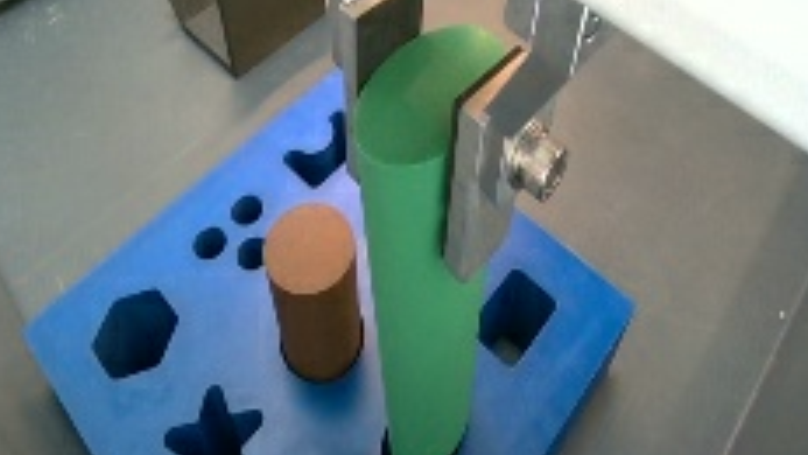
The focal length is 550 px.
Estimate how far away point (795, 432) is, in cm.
25.7
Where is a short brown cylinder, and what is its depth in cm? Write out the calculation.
Location: (309, 253)
Edge pixels: (276, 300), (355, 285)
Span in pixels = sqrt((355 - 276)^2 + (300 - 285)^2) = 80 px
Real span: about 3.4 cm
Distance = focal length * real span / span in pixels = 550 * 3.4 / 80 = 23.4 cm
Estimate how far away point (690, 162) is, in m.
0.405
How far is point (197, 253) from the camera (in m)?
0.315
